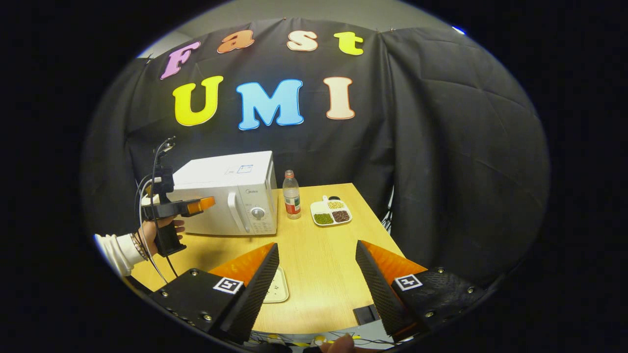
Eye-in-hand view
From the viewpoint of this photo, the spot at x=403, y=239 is 0.751 m away.
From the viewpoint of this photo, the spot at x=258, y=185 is 0.413 m away.
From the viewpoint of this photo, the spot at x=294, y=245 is 0.481 m away.
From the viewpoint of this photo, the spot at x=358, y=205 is 0.686 m away.
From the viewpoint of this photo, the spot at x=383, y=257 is 0.102 m away.
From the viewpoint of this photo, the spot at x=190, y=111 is 0.531 m away.
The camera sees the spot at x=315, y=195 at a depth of 0.761 m.
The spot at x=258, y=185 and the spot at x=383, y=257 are 0.380 m apart.
